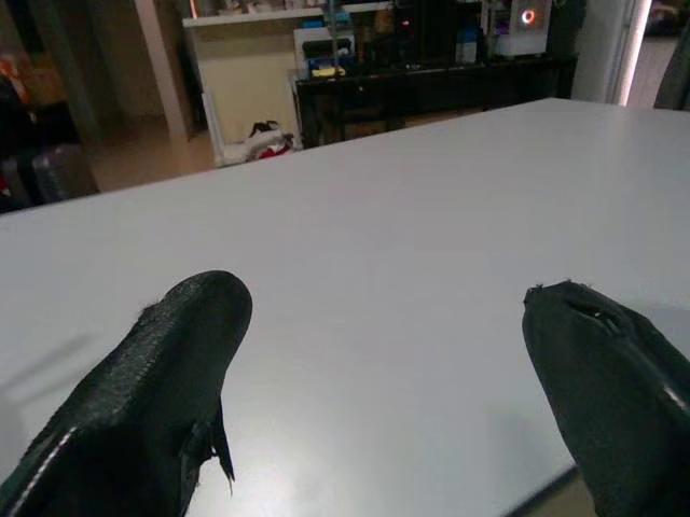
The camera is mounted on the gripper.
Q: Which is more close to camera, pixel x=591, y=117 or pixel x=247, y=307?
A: pixel x=247, y=307
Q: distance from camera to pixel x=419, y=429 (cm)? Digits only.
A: 24.3
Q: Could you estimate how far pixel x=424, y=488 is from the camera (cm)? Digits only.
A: 21.3
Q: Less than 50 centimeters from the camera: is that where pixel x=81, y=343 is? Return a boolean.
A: true
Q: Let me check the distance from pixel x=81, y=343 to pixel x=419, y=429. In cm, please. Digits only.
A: 26.9
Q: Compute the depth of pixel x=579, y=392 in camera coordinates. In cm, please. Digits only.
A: 7.8
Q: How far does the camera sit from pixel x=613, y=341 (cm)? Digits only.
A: 7.1
